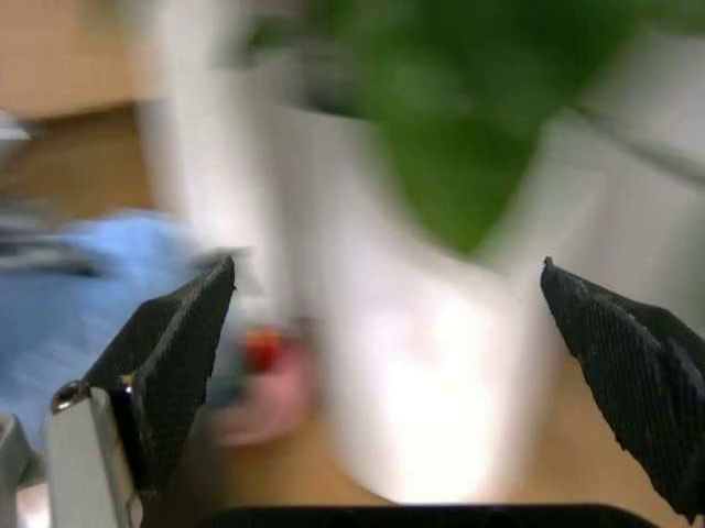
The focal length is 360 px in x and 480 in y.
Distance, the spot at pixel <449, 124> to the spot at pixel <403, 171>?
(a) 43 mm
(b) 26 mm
(a) 43 mm
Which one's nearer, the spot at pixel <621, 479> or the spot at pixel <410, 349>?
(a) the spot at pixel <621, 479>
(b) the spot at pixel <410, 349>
(b) the spot at pixel <410, 349>
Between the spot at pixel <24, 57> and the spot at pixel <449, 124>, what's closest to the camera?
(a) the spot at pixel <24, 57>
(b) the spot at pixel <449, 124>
(b) the spot at pixel <449, 124>
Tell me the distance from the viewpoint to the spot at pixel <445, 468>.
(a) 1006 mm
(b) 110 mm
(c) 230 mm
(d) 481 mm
(d) 481 mm
